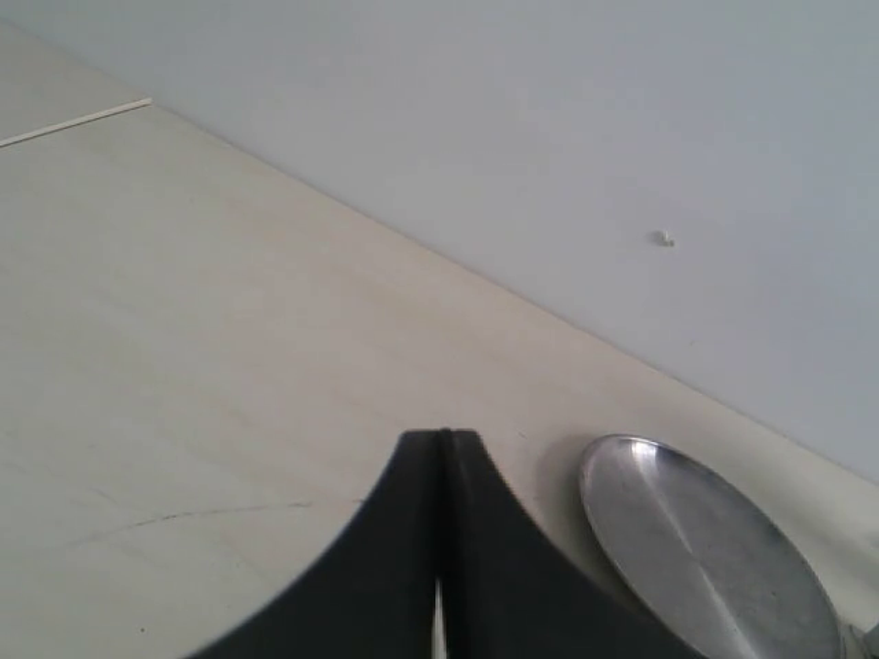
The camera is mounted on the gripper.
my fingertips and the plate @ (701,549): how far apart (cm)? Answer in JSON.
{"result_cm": 43.3}
